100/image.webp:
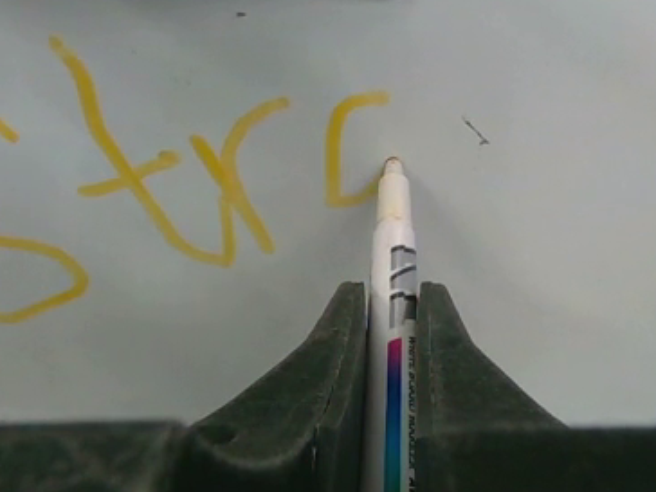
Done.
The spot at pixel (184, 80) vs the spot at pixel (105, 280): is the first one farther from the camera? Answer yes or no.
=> no
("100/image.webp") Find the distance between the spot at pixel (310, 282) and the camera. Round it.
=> 8 in
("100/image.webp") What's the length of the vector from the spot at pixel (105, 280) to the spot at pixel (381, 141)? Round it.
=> 3 in
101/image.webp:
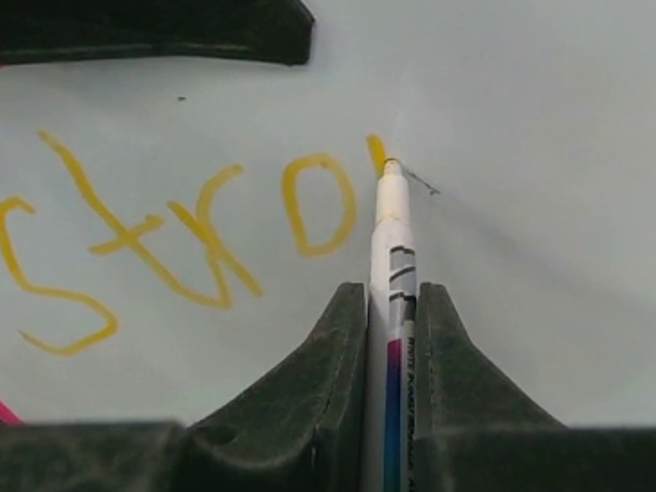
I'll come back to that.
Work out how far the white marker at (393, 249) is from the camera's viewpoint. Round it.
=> 6 in
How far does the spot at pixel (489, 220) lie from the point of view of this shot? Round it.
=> 7 in
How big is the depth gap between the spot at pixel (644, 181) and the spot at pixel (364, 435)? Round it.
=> 4 in
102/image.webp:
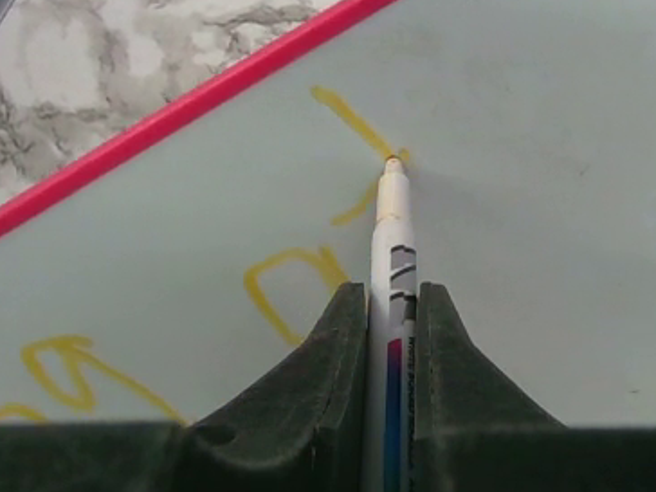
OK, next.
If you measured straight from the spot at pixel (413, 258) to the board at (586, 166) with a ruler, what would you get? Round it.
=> 3 in
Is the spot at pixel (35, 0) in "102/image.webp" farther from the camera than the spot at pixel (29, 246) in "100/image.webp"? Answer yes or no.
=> yes
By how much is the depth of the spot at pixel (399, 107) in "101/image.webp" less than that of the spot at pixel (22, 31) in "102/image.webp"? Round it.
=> 18 in
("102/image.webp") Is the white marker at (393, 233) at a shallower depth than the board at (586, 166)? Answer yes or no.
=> yes
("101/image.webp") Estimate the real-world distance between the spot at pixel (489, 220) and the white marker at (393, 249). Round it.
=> 2 in
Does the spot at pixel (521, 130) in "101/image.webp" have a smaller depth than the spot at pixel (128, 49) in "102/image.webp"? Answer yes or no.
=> yes
